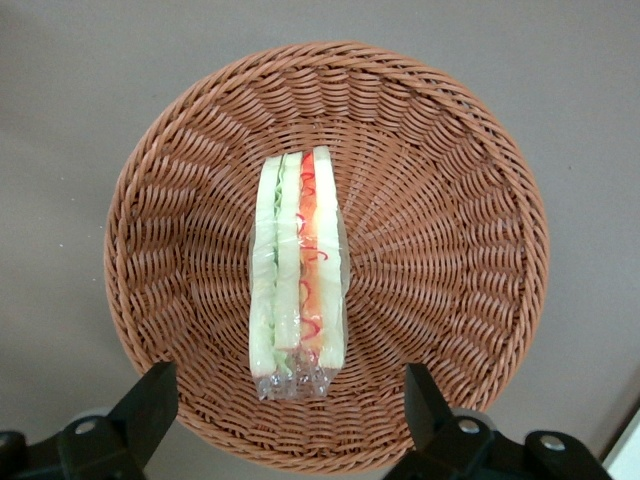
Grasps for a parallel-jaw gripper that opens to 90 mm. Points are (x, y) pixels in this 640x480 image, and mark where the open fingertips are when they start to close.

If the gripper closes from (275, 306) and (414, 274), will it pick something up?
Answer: No

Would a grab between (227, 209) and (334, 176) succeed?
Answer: No

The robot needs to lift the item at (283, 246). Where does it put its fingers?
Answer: [[229, 320], [370, 280]]

